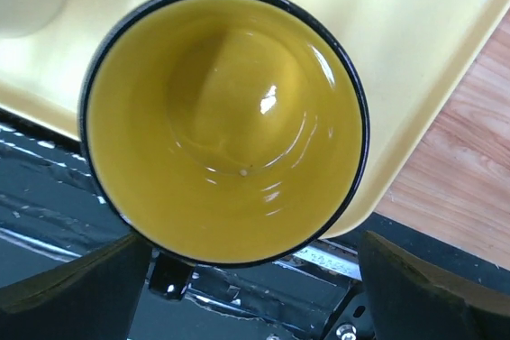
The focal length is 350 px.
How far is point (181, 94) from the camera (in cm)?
15.6
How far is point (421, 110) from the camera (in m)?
0.188
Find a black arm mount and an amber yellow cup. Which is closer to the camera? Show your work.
Black arm mount: pixel (350, 320), depth ~ 24.4 cm
Amber yellow cup: pixel (222, 116), depth ~ 16.6 cm
Comparison: 16.6 < 24.4
Closer: amber yellow cup
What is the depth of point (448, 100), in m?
0.192
